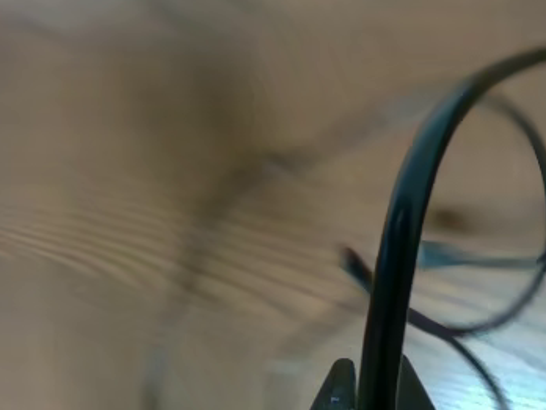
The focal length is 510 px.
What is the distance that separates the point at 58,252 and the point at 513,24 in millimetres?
482

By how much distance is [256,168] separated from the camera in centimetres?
39.3

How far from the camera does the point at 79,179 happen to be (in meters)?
0.538

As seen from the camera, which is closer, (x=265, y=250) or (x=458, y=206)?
(x=458, y=206)

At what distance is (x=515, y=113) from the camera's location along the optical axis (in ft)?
0.891

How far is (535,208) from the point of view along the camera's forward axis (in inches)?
10.41

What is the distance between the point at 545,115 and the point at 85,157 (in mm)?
424

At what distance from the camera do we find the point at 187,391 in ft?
1.459

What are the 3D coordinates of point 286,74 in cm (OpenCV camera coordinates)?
(1.1, -9.4, 37.5)

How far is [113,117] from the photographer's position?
1.646 feet

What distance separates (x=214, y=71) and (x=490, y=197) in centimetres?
24.1

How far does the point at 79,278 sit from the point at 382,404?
1.687ft

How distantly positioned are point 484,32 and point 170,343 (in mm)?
351

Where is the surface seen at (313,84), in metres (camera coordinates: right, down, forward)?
(0.029, -0.084, 0.360)

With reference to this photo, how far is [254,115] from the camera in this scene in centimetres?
39.4

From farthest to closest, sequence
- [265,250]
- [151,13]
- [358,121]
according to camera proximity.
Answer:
[151,13] > [265,250] > [358,121]

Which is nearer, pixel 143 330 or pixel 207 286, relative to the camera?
pixel 207 286

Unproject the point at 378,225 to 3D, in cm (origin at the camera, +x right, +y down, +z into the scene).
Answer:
(7.0, 1.3, 32.7)

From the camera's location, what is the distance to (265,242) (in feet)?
1.274

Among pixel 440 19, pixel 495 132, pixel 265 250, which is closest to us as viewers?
pixel 495 132

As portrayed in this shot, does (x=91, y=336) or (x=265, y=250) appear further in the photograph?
(x=91, y=336)

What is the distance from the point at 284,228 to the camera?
376mm

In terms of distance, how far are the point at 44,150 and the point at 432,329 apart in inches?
17.72
